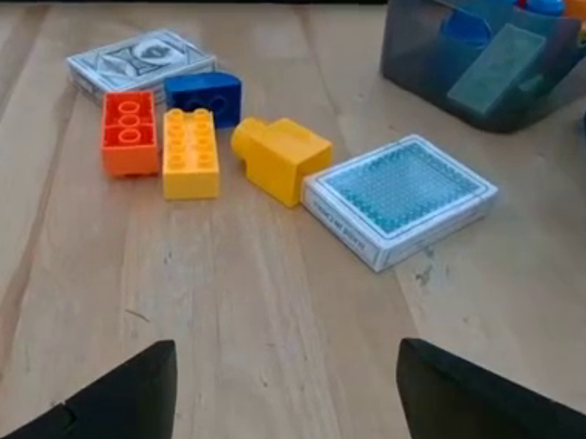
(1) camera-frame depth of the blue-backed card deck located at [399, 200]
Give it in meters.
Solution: About 0.272 m.
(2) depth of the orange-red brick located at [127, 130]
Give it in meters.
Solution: About 0.303 m.
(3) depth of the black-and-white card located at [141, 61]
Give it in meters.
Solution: About 0.365 m.
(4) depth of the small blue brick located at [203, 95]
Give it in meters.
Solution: About 0.325 m.
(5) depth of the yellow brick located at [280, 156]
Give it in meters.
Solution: About 0.277 m.
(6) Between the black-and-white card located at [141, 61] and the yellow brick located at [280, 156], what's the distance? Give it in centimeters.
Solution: They're about 15.8 cm apart.
